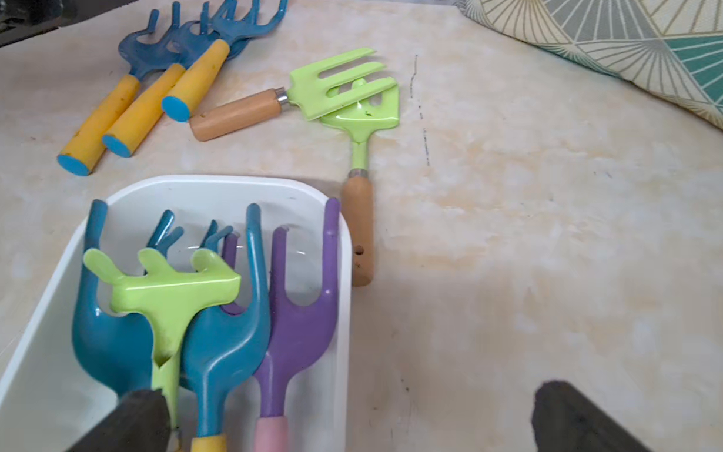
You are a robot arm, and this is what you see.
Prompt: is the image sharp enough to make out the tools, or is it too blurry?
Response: Yes, it's a bit soft but the tools are easy to make out.

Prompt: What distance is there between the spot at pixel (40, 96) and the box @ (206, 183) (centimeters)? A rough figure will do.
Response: 27

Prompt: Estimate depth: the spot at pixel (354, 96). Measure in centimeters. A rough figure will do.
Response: 35

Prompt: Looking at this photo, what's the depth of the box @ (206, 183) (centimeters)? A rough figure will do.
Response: 25

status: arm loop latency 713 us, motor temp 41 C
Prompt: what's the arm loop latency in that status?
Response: The arm loop latency is 713 us.

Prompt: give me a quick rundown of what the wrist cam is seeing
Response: A white bin on the left holds blue, purple and light green fork-like hand tools. More tools lie on the beige surface behind and beside it, blue ones with yellow handles and green ones with wooden handles. There's a patterned fabric item at the top right, and dark gripper tips show at the bottom edge.

